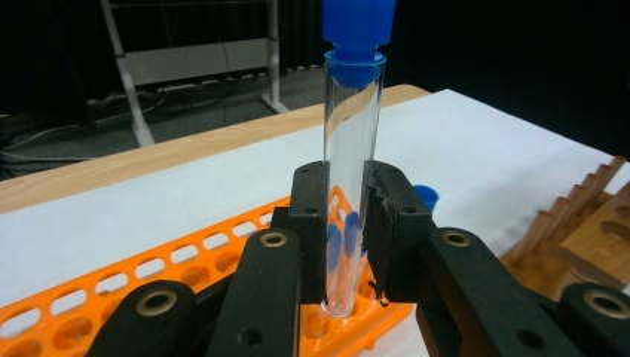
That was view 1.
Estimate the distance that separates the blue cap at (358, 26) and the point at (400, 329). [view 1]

0.232 m

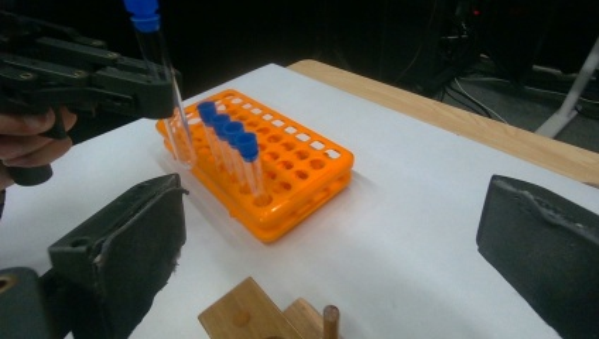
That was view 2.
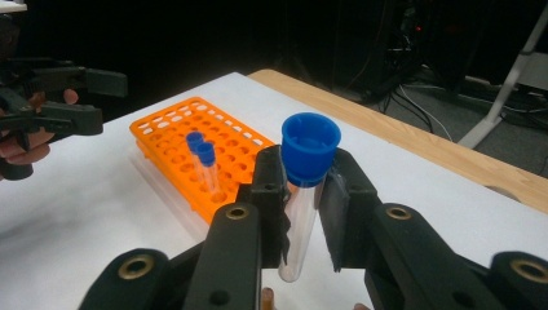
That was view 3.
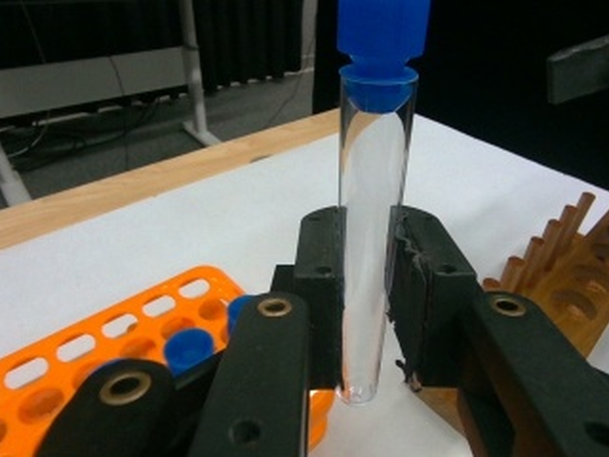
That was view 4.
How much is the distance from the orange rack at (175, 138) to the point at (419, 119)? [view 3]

1.565 m

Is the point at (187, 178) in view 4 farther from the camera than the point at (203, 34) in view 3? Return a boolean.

false

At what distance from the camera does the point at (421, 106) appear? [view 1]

0.565 m

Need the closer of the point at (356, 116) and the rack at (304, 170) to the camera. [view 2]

the rack at (304, 170)

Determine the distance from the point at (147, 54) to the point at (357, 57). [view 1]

1.701 m

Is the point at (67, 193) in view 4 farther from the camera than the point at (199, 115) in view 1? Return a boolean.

false

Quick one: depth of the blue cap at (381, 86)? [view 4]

0.062 m

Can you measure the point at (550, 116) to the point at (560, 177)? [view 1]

0.618 m

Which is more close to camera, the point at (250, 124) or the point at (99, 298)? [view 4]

the point at (99, 298)

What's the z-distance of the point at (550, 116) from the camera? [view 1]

0.897 m

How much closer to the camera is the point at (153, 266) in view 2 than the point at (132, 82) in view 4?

1.572 m

